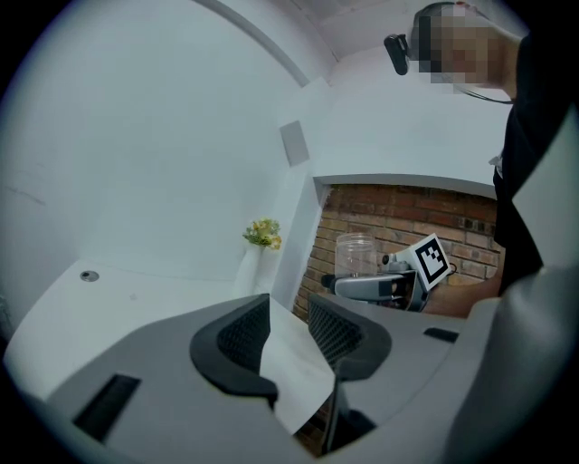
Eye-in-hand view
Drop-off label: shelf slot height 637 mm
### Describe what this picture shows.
A fisheye view past a gripper's dark, ridged fingers shows a white surface, a vase of flowers, a brick wall, and a person holding a device with a black-and-white square marker.

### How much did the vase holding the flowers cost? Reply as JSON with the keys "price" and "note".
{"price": null, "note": "The price can't be told from the photo."}

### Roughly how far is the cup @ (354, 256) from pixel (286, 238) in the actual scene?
47.3 cm.

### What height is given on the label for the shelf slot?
The label gives a shelf slot height of 637 mm.

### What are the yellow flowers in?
The yellow flowers are in a white vase.

